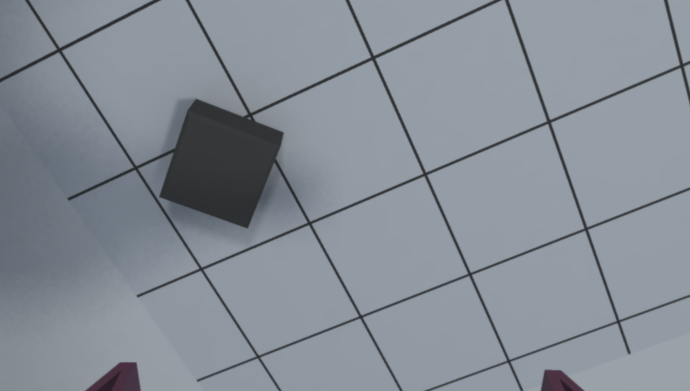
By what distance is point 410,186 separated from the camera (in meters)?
0.264

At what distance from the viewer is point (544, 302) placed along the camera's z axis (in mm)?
289

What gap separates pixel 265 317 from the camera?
0.954 feet

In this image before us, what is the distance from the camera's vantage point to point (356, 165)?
26.0cm

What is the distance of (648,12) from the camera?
0.236 meters

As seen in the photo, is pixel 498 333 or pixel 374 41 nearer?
pixel 374 41

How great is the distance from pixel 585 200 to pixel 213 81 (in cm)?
16.1

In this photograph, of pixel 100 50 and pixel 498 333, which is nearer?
pixel 100 50

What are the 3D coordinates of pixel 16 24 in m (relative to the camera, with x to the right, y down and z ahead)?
(-0.122, -0.064, 0.235)

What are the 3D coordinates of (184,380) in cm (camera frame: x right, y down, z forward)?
(-7.8, 8.9, 30.6)

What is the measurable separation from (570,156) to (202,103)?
0.490 ft

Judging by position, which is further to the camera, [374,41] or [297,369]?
[297,369]

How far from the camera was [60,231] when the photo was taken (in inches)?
10.69

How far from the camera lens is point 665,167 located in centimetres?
26.2

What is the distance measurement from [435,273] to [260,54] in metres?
0.122

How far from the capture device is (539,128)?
25.4 cm

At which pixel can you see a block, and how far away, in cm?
(220, 163), 23.9 cm

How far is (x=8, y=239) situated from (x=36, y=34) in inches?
3.65
